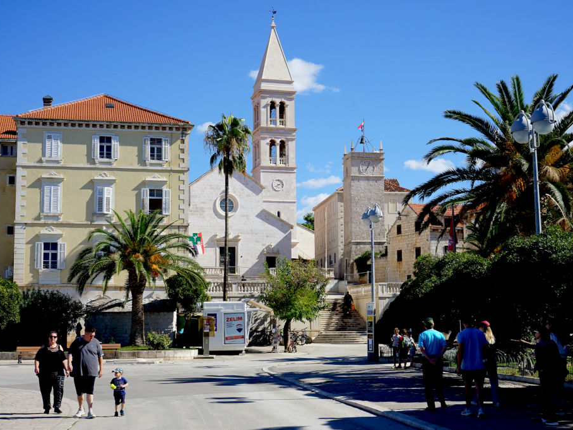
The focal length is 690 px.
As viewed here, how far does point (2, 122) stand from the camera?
51423 mm

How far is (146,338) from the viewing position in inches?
1442

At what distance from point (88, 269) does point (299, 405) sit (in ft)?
73.0

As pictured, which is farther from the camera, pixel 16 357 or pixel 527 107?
pixel 16 357

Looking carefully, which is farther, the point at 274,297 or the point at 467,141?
the point at 274,297

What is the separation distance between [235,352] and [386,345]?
8504 millimetres

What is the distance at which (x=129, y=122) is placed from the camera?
43549 millimetres

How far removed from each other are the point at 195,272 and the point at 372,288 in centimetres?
1347

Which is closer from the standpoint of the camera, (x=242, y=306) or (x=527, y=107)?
(x=527, y=107)

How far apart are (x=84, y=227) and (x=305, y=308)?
1501cm

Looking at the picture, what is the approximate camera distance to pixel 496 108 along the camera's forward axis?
76.0 ft

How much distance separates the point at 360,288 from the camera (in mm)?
46292

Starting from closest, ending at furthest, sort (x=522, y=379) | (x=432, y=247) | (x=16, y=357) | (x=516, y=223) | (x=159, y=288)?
(x=522, y=379) → (x=516, y=223) → (x=16, y=357) → (x=159, y=288) → (x=432, y=247)

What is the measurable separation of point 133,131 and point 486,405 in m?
34.6

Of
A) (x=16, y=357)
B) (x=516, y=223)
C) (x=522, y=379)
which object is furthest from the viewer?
(x=16, y=357)

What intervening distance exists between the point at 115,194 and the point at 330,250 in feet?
123

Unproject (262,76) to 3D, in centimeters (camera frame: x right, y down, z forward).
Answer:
(-242, -1383, 6872)

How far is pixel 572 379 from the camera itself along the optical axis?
1711cm

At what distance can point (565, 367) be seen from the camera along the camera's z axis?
45.7ft

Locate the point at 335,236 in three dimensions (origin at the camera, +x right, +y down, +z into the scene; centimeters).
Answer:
(524, 230, 7388)

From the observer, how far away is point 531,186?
2178 cm

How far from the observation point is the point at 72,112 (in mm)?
43714

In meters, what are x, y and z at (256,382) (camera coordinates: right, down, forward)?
(-0.89, 4.96, 20.45)
